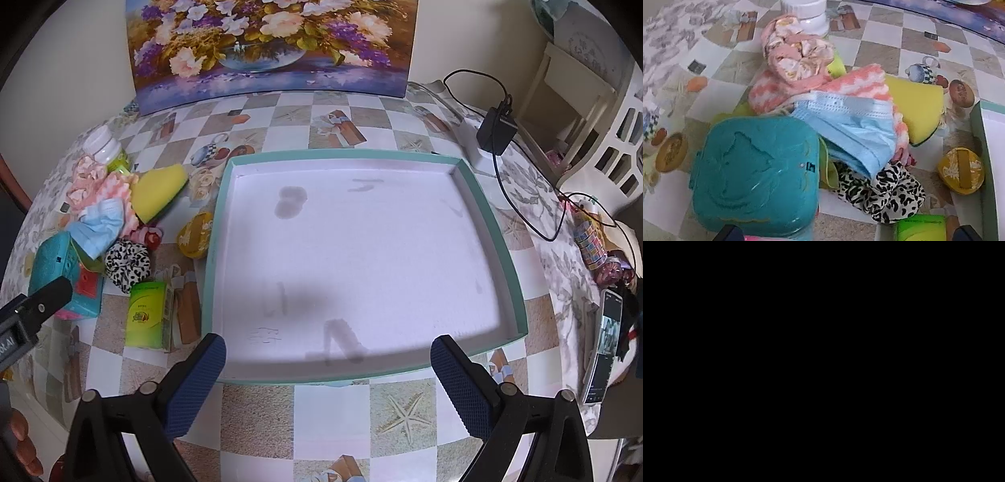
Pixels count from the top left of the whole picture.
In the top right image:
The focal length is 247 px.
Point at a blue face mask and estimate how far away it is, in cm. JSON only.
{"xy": [856, 130], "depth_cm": 19.0}
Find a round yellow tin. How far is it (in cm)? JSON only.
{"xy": [962, 168], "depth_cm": 23.1}
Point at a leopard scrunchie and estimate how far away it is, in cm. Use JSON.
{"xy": [884, 190], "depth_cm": 18.8}
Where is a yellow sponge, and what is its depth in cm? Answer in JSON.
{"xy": [916, 110], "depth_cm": 22.3}
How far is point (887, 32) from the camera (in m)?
0.364
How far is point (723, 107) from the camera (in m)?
0.267
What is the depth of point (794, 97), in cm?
20.1
